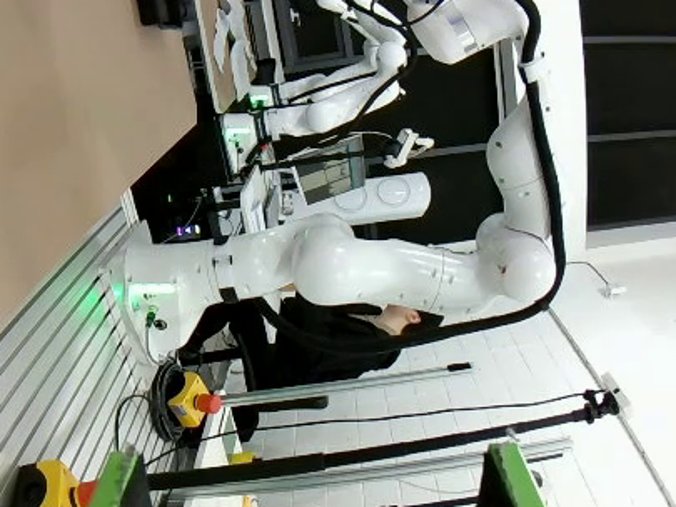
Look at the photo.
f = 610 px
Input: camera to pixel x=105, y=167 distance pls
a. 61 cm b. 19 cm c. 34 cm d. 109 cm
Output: a
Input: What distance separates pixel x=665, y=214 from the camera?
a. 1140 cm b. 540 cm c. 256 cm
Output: b
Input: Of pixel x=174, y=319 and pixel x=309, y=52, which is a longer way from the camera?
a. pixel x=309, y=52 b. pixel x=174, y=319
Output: a
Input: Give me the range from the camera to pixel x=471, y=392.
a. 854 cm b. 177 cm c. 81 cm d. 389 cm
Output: d
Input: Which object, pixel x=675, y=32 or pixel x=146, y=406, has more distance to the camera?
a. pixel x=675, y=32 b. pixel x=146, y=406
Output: a
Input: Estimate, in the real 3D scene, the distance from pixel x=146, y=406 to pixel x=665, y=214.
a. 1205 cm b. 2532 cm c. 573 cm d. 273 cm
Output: c
